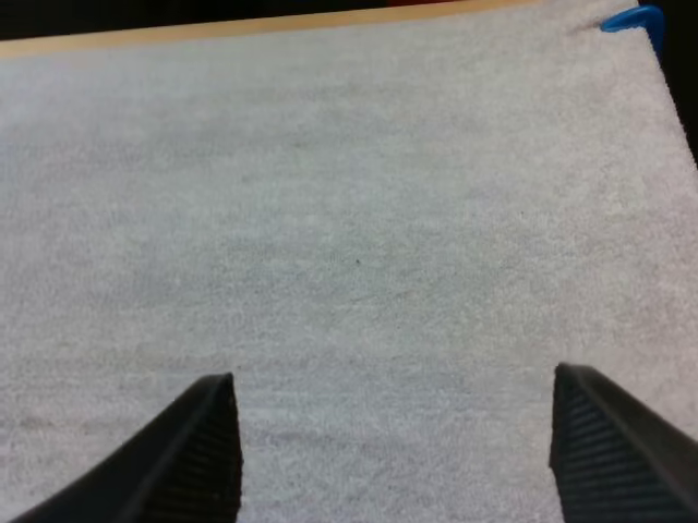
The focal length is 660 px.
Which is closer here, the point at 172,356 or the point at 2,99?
the point at 172,356

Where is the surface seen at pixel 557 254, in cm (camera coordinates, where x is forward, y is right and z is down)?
(43.0, 13.0, -1.1)

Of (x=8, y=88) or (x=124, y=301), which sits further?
(x=8, y=88)

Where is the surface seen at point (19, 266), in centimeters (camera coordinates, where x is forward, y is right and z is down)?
(49.2, -24.8, -0.4)

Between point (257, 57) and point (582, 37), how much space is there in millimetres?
308

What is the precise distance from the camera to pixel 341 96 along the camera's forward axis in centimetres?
59.2

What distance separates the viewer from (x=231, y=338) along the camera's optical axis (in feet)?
1.366

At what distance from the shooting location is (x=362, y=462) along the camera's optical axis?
347 mm

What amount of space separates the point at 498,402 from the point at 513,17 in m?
0.433

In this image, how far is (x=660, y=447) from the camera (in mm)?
87

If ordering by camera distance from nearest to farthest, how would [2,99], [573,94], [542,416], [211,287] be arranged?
[542,416] → [211,287] → [573,94] → [2,99]

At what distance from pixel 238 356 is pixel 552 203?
0.782 ft

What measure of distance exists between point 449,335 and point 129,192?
294mm

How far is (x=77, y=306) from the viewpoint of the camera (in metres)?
0.454

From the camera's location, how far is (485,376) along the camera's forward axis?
1.225 ft

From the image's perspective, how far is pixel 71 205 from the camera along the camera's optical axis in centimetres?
53.4

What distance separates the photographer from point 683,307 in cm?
38.7

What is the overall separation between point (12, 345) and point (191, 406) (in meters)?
0.390

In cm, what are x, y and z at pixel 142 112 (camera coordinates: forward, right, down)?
(61.7, -19.8, -14.7)

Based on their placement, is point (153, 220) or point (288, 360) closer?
point (288, 360)

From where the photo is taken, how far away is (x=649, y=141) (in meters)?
0.495

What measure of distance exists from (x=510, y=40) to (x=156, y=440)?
1.980 ft

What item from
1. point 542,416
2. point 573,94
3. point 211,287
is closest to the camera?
point 542,416
